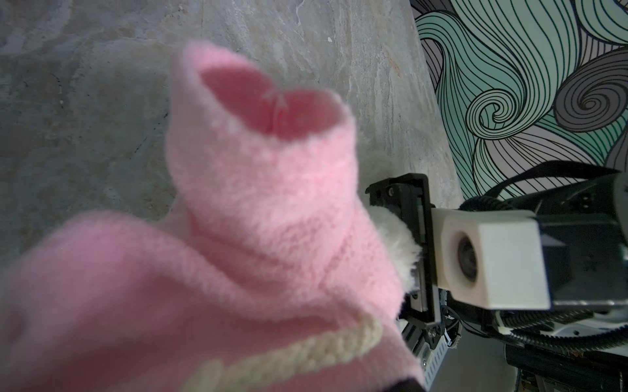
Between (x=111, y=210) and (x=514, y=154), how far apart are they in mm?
768

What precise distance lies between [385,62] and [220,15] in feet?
1.015

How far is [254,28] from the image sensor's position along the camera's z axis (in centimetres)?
26.1

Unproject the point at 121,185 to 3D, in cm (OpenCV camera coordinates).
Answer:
(-15.1, -1.3, 17.7)

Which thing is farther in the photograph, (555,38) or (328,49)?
(555,38)

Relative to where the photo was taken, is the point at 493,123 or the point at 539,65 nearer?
the point at 539,65

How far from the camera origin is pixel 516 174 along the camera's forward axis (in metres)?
0.555

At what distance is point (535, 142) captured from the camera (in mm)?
509

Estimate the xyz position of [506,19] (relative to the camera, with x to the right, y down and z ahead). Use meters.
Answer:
(0.417, -0.361, 0.465)

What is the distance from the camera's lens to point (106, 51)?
0.179m

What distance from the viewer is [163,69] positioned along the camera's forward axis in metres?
0.202

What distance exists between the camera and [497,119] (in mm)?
538

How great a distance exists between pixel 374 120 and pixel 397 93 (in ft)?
0.356

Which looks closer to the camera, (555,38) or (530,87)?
(555,38)

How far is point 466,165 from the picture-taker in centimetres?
61.9

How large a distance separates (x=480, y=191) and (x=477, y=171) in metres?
0.059

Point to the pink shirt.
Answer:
(265, 211)

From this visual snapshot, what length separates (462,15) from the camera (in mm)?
507
